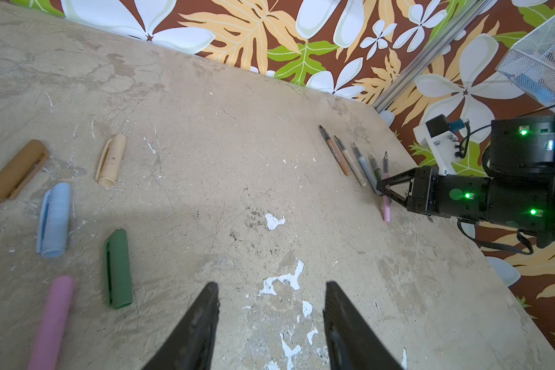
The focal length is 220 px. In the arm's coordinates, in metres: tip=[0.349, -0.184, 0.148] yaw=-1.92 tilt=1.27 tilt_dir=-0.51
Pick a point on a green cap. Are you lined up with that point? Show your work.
Green cap: pixel (120, 292)
Spot straight below the gripper: (194, 346)
Gap right in the image ≈ -0.066 m
Gap up in the image ≈ 0.028 m
Image right, in the arm's axes = (cos(yaw), sin(yaw)) = (cos(-1.92), sin(-1.92)) = (-0.342, -0.940)
Image up, in the arm's axes = (-sin(yaw), cos(yaw)) = (0.940, -0.342)
Move = gap right · image right + gap up · image up = -0.066 · (-0.342, -0.940) + 0.028 · (0.940, -0.342) = (0.049, 0.052) m
New position = tip + move = (0.349, -0.184) + (0.049, 0.052) = (0.398, -0.132) m
Distance to move = √(0.049² + 0.052²) = 0.071 m
Lined up (within 0.02 m)? 0.071 ≥ 0.02, so no
